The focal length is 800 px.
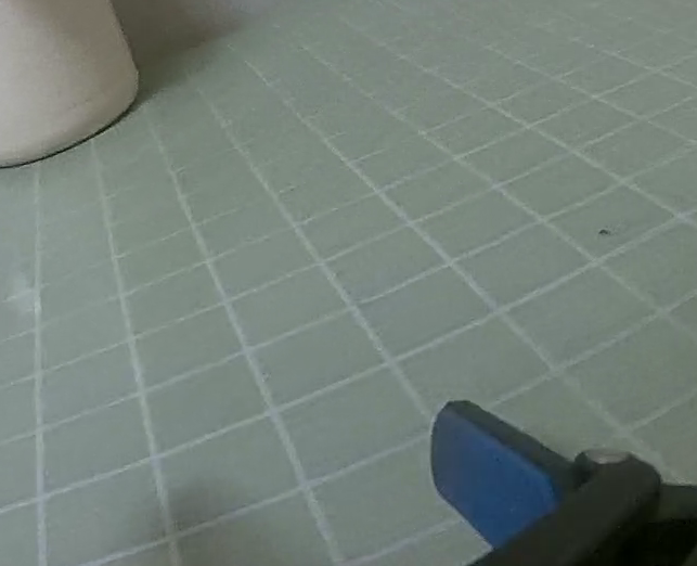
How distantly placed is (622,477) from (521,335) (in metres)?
0.138

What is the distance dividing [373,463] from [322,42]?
1.199ft

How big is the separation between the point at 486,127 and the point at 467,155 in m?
0.026

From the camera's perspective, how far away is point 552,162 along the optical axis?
305 mm

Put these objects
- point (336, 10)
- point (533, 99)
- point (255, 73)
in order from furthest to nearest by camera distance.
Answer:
point (336, 10), point (255, 73), point (533, 99)

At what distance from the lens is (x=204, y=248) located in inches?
12.39

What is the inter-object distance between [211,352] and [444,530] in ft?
0.360

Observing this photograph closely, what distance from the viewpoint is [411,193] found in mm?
313

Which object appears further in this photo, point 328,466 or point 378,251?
point 378,251

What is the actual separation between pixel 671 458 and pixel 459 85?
256 millimetres

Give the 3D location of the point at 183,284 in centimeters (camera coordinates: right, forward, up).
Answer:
(-6.1, 29.7, -0.1)

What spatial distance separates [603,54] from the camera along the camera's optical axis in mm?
378

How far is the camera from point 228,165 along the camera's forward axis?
380mm

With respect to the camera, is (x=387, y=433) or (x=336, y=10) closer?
(x=387, y=433)

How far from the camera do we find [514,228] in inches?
10.74

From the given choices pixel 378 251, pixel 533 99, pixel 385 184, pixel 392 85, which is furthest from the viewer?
pixel 392 85

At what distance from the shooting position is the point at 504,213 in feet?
0.930

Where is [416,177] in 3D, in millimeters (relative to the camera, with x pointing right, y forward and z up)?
(28, 320, 42)

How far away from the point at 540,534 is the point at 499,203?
221 mm

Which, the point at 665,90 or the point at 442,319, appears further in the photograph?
the point at 665,90

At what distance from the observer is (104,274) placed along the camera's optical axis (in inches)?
12.55

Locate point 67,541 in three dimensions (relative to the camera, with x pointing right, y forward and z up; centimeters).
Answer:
(-7.1, 19.7, -7.0)

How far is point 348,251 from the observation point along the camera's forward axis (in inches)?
11.32
